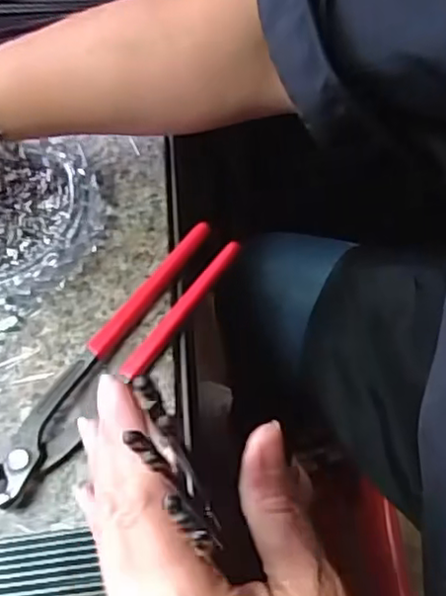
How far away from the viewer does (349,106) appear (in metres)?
0.306

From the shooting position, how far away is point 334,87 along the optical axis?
30.0 cm

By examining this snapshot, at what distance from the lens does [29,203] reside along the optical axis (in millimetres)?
441

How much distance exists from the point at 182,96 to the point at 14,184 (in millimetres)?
158

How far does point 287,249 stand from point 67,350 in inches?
9.35

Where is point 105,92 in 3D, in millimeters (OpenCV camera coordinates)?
(-61, -109, 345)

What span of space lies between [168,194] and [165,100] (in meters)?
0.103

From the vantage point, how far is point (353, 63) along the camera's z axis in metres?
0.294

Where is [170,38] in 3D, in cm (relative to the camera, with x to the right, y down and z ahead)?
(-2.5, -13.1, 32.4)

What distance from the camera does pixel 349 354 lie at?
535 millimetres

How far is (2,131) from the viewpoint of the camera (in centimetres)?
35.4

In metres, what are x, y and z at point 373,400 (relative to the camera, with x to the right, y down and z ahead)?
(0.127, 0.085, 0.528)

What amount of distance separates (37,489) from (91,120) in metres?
0.205

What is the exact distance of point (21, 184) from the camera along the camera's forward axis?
447mm

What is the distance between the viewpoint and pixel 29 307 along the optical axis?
0.418m

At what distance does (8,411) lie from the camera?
1.282ft
